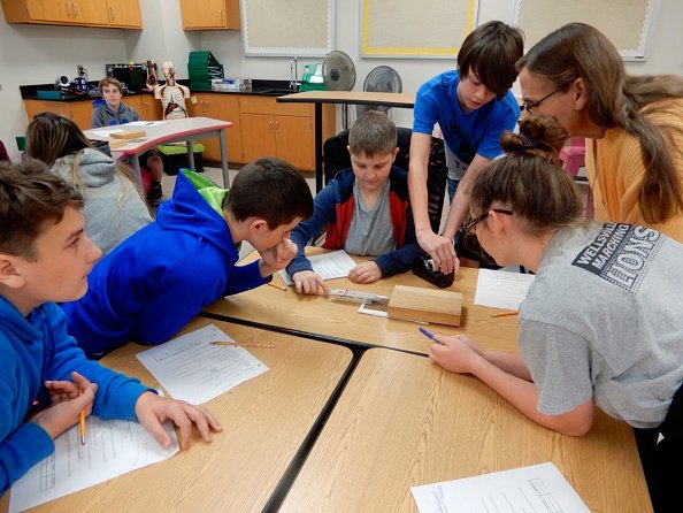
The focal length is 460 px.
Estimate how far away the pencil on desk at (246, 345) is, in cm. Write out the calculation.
Opposite edges: (210, 342), (275, 347)
Physical span ≈ 15.8 cm
Apparent span = √((275 − 210)² + (347 − 342)²) = 65 px
Distance from the camera = focal length × physical span ÷ apparent span = 460 × 15.8 ÷ 65 = 111.8 cm
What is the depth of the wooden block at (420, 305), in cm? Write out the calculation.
Opposite edges: (388, 301), (462, 310)
Physical span ≈ 20.2 cm
Apparent span = √((462 − 388)² + (310 − 301)²) = 75 px
Distance from the camera = focal length × physical span ÷ apparent span = 460 × 20.2 ÷ 75 = 123.9 cm
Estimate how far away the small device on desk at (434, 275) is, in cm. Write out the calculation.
Opposite edges: (415, 261), (452, 285)
Physical span ≈ 14.4 cm
Apparent span = √((452 − 415)² + (285 − 261)²) = 44 px
Distance from the camera = focal length × physical span ÷ apparent span = 460 × 14.4 ÷ 44 = 150.5 cm
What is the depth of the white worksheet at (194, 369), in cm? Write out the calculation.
Opposite edges: (136, 355), (268, 369)
Physical span ≈ 29.9 cm
Apparent span = √((268 − 136)² + (369 − 355)²) = 133 px
Distance from the camera = focal length × physical span ÷ apparent span = 460 × 29.9 ÷ 133 = 103.4 cm
